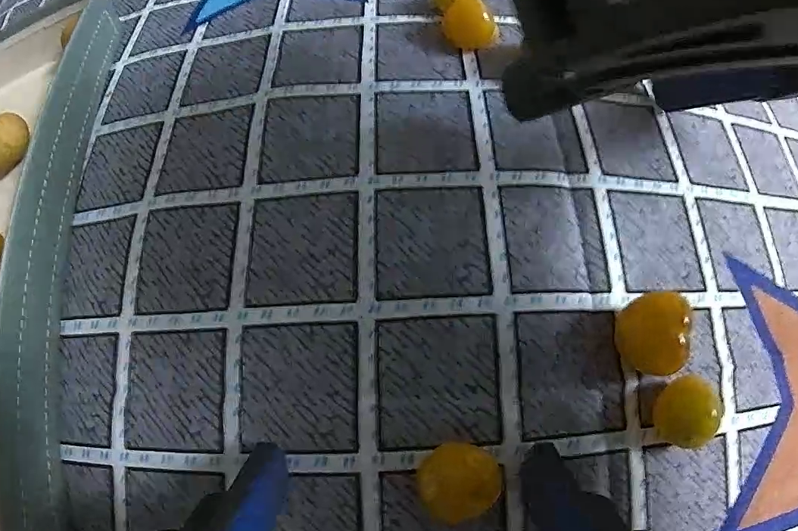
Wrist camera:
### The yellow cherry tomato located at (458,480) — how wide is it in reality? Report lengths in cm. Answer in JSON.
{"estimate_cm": 2.1}

